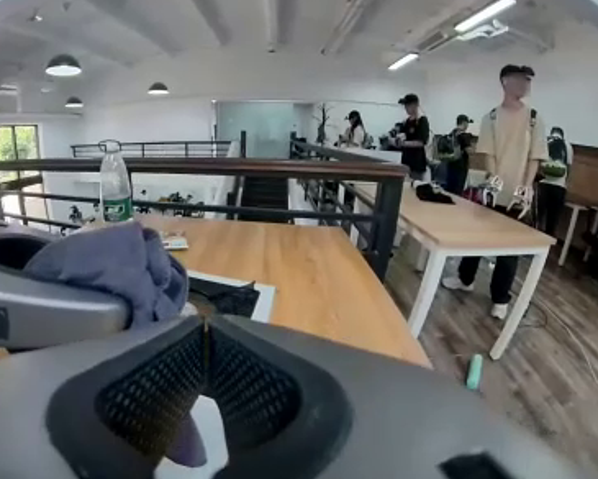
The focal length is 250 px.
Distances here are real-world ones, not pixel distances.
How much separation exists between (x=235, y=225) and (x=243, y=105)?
211.75 inches

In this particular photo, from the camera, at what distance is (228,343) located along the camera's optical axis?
0.299 ft

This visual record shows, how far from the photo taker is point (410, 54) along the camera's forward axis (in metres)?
4.018

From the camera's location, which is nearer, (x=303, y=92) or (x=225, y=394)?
(x=225, y=394)

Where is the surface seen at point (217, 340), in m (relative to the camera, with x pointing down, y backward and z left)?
(0.043, -0.098, 0.031)

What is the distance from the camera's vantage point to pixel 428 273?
1090 mm

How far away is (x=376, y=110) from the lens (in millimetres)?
5396

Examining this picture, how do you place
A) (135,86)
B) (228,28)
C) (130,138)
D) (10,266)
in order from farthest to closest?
(130,138) > (135,86) > (228,28) > (10,266)

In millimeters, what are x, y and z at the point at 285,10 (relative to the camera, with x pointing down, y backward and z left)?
(-3893, -3284, -87)

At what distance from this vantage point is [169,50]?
3.738m

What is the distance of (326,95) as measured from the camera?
17.242 feet

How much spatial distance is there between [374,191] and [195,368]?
168.9 cm

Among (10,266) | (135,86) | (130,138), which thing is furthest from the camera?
(130,138)

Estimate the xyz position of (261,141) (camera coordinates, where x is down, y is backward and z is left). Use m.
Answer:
(-2.355, -5.695, 0.827)

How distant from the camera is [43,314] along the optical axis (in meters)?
0.075

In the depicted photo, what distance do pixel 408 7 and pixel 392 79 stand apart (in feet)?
7.166

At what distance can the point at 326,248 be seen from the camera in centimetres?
81.9

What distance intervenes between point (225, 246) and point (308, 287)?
288mm

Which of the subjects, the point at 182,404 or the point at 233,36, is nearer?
the point at 182,404

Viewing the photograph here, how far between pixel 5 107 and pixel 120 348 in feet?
20.915

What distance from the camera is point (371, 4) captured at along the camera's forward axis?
2964 mm

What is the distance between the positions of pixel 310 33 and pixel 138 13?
3426 mm

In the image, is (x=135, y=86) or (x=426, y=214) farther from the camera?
(x=135, y=86)
